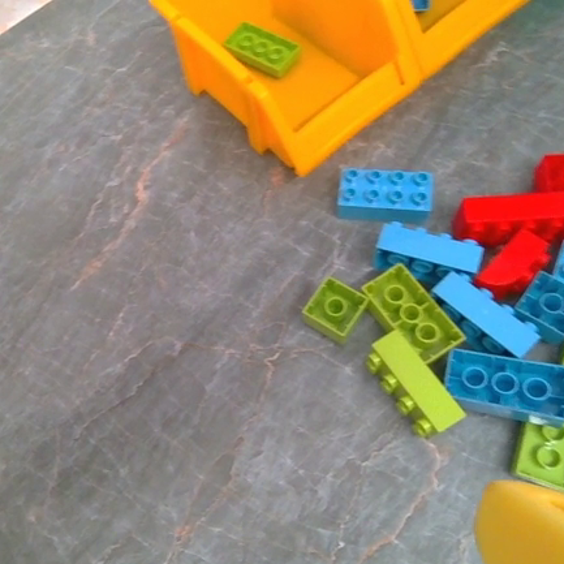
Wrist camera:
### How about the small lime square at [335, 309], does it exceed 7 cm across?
nope

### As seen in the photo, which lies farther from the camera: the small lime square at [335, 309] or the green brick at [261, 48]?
green brick

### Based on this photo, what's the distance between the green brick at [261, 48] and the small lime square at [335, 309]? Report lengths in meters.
0.251

